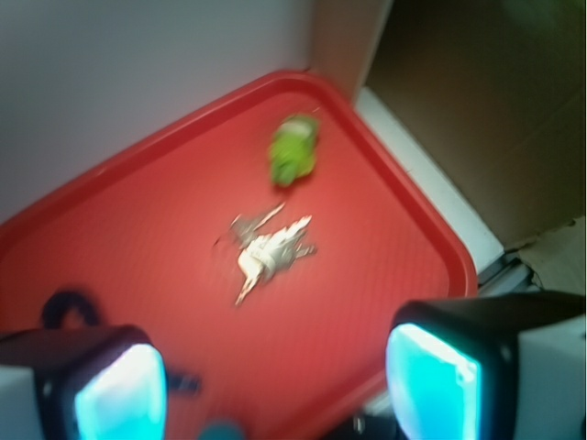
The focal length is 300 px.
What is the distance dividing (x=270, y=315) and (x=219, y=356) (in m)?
0.054

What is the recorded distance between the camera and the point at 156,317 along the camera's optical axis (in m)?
0.261

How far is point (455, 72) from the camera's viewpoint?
0.235 m

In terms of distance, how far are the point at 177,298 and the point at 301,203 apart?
14.2 cm

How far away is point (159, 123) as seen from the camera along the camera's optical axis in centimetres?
29.5

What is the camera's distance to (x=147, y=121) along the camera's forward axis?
0.288 m

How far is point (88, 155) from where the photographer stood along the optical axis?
0.919ft

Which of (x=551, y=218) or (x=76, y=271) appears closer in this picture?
(x=551, y=218)

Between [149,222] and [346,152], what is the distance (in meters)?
0.204

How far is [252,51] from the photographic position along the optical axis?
29.2cm

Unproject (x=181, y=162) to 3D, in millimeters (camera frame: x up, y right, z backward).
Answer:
(62, -98, -301)

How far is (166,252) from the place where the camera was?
0.276 m

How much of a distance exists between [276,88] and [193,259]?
199 millimetres

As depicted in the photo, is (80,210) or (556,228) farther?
(80,210)

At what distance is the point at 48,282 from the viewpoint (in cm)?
26.9

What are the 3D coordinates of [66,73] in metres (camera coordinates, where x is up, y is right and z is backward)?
(0.116, -0.163, -0.217)

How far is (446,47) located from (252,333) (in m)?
0.283

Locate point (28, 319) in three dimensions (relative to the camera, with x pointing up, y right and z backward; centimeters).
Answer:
(-8.8, -23.2, -26.1)

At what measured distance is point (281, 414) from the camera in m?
0.241

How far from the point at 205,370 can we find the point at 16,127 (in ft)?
0.828
